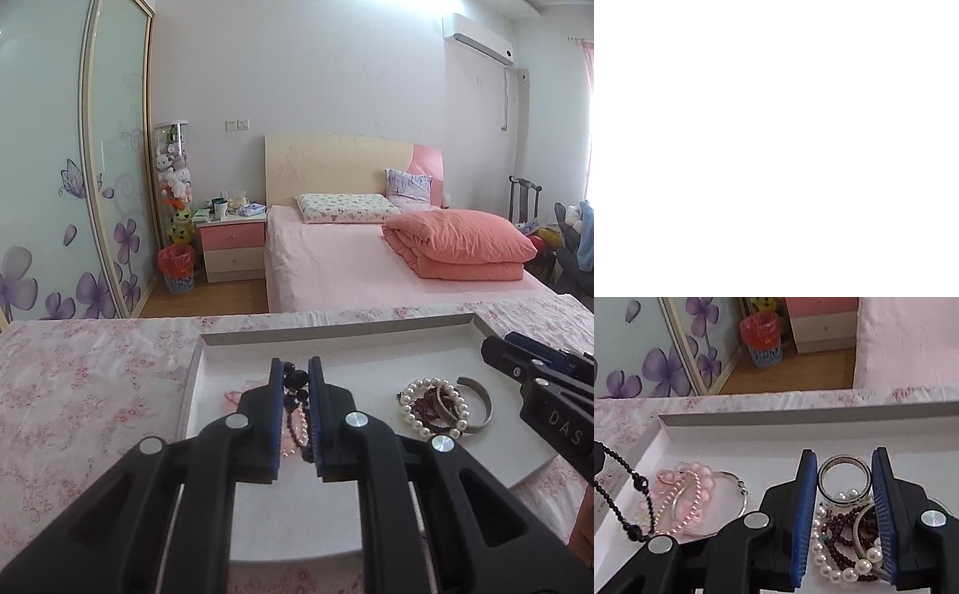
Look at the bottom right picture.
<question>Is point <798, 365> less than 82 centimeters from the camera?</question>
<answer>nope</answer>
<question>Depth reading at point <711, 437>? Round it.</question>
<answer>As far as I can tell, point <711, 437> is 31 centimeters from the camera.</answer>
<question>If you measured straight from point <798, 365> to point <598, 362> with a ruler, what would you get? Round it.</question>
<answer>The 3D distance between point <798, 365> and point <598, 362> comes to 116 centimeters.</answer>
